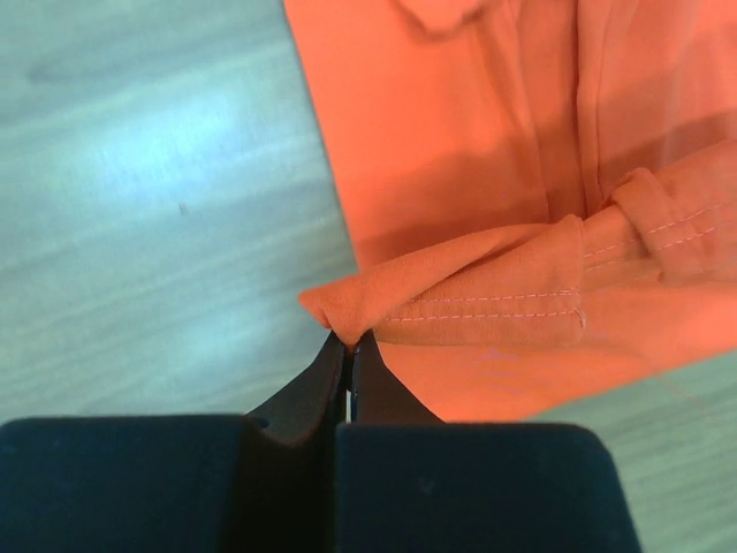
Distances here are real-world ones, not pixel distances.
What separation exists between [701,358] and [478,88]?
19.2cm

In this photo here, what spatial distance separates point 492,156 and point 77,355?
0.220 m

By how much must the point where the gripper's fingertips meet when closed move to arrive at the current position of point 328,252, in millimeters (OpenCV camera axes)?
(-15, -30, 65)

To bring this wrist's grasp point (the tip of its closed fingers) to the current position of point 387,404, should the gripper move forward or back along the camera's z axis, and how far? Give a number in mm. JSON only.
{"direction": "back", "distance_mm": 66}

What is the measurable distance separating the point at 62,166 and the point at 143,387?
0.363ft

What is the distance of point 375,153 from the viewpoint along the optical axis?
0.199 meters

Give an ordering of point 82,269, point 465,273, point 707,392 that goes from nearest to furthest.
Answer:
point 465,273 → point 82,269 → point 707,392

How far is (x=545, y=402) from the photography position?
0.244 m

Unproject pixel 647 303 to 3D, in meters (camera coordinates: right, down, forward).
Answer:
(0.137, 0.010, 0.222)

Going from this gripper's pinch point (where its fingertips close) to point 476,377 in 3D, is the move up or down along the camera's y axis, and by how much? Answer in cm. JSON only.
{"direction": "down", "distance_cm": 3.3}

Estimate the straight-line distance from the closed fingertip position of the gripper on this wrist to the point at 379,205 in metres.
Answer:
0.078

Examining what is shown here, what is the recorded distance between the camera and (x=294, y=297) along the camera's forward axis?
219 mm

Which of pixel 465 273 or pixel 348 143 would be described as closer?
pixel 465 273

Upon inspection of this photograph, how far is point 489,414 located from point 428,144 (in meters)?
0.144

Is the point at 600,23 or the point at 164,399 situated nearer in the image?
the point at 600,23

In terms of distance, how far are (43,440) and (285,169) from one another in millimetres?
179

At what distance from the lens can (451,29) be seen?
18.4cm

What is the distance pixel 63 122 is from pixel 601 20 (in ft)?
0.757

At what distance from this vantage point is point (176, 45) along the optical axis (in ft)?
0.592

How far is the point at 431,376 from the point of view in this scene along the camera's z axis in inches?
9.04

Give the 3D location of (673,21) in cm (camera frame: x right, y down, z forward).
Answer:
(13.2, -11.4, 19.5)

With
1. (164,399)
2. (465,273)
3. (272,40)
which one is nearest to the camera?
(465,273)

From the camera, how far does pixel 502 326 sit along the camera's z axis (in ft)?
0.495

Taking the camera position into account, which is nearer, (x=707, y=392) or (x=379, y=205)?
(x=379, y=205)

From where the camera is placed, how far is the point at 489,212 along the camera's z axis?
211 millimetres

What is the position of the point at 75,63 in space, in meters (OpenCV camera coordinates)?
(-0.120, -0.088, 0.180)

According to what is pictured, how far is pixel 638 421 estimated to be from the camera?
26.2 cm
